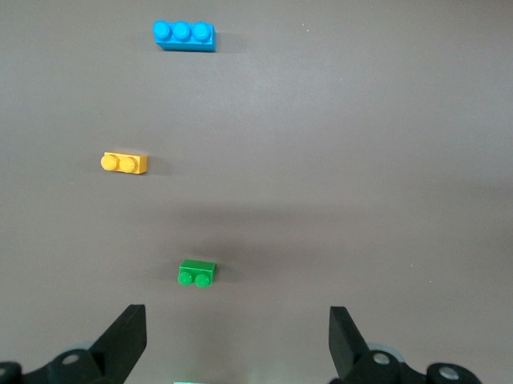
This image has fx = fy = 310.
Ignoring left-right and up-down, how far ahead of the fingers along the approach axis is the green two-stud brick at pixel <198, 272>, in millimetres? 406 millimetres
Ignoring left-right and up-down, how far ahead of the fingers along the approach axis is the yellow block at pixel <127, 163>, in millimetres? 375 millimetres
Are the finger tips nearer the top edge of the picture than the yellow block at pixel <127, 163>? No
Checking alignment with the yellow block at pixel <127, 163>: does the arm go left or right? Left
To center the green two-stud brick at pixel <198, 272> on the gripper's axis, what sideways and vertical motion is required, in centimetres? Left 10.3 centimetres, down 11.8 centimetres
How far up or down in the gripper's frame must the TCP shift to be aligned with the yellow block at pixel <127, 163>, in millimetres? Up 84 millimetres
